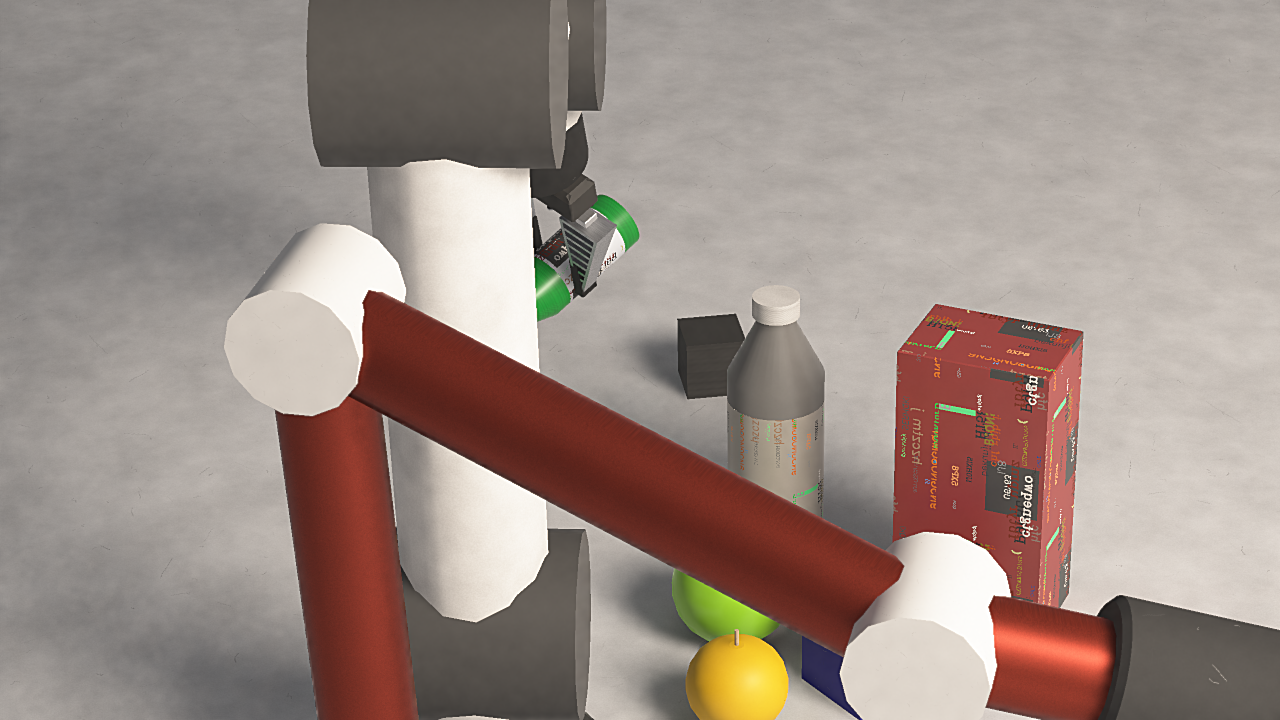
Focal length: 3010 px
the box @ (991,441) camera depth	179 cm.
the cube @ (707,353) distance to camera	211 cm.
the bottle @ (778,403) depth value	188 cm.
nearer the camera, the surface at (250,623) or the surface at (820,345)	The surface at (250,623).
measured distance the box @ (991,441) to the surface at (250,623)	48 cm.
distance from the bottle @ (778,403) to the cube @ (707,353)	24 cm.
